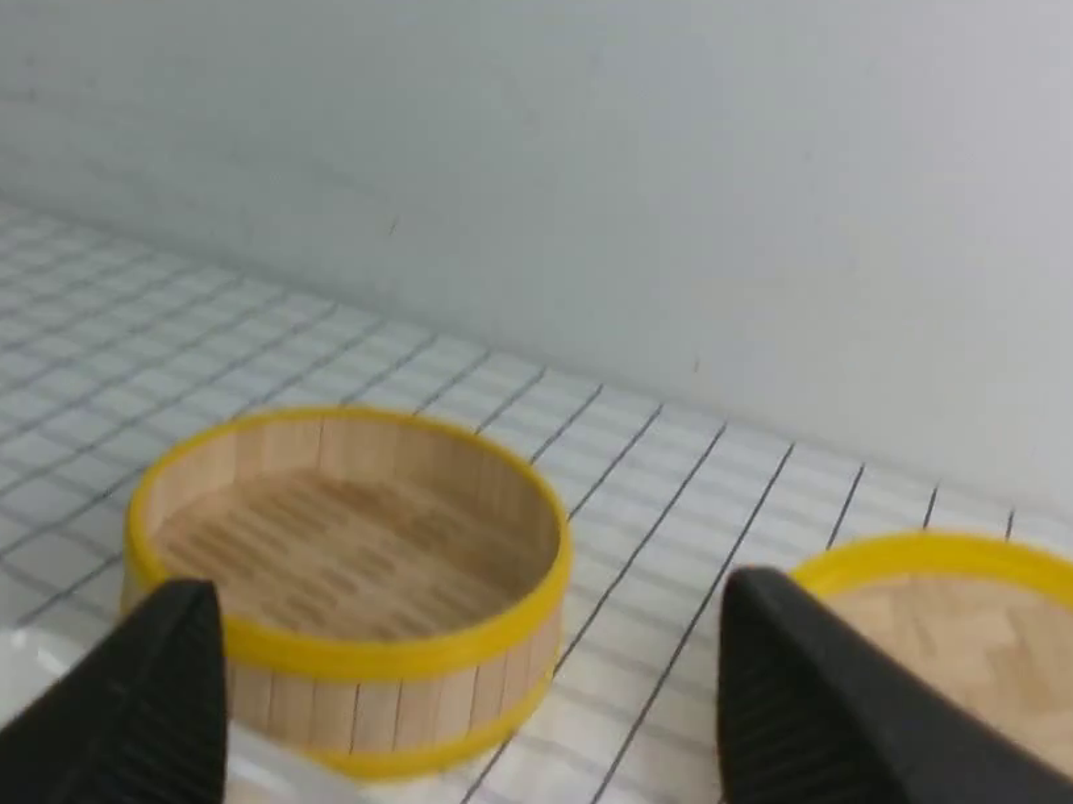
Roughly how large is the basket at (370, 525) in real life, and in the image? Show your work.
Actual size: about 20.5 cm
Opposite edges: (127, 548), (560, 629)
Apparent size = sqrt((560 - 127)^2 + (629 - 548)^2) = 441 px
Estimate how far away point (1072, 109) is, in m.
0.684
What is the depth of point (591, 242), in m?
0.865
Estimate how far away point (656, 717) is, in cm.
57.2
